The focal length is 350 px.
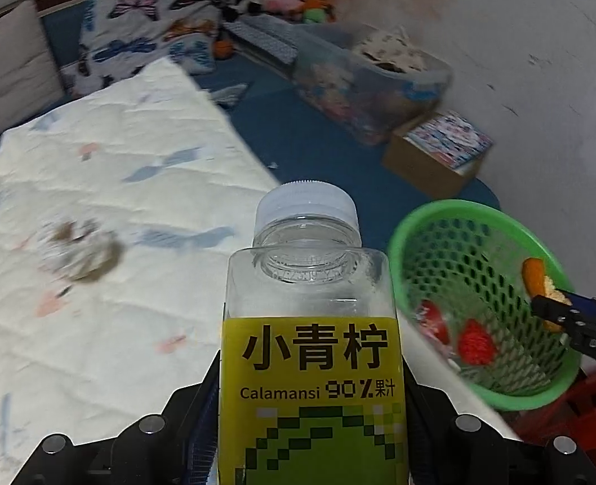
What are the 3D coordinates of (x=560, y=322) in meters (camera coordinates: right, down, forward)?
(0.203, 0.057, 0.207)

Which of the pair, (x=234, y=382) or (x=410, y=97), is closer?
(x=234, y=382)

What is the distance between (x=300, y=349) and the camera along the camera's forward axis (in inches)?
3.43

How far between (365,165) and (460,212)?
0.50 meters

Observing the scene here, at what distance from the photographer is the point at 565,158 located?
69.6 cm

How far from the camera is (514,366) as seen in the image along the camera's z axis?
40.0 centimetres

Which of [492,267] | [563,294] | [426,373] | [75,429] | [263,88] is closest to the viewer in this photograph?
[75,429]

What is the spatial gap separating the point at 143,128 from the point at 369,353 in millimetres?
394

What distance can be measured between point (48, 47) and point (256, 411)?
5.086ft

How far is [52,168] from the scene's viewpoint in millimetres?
324

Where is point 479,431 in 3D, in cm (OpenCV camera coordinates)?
(4.4, 4.5, 6.7)

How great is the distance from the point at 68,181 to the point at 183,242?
0.564 ft

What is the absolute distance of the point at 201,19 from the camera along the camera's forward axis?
47.68 inches

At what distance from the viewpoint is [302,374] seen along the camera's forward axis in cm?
8.4

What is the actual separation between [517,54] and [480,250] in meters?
0.66

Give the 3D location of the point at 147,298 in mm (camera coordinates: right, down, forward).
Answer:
(-114, 41, 242)

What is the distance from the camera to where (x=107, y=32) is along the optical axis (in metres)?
1.03

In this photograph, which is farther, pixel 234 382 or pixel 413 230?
pixel 413 230

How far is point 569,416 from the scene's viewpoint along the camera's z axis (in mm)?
751

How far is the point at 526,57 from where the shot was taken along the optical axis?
67.1 cm

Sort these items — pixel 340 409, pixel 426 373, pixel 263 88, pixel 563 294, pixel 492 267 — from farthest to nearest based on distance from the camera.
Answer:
pixel 263 88
pixel 492 267
pixel 563 294
pixel 426 373
pixel 340 409

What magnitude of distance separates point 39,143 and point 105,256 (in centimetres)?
25.1

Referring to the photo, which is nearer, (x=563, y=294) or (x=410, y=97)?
(x=563, y=294)
